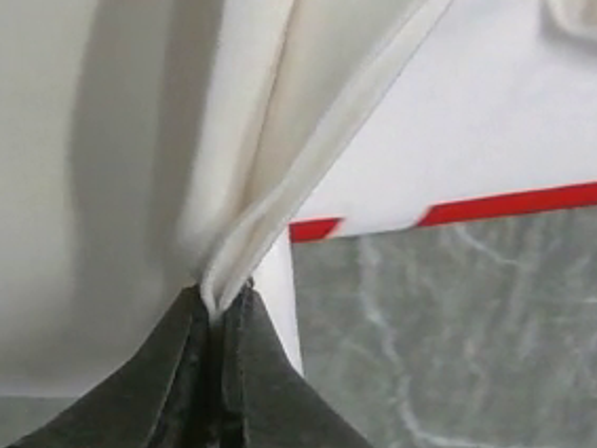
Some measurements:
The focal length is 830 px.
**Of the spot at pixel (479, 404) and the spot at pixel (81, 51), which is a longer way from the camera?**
The spot at pixel (479, 404)

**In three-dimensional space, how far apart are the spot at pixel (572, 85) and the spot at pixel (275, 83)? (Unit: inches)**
Roughly 8 inches

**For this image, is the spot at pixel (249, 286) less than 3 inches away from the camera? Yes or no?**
No

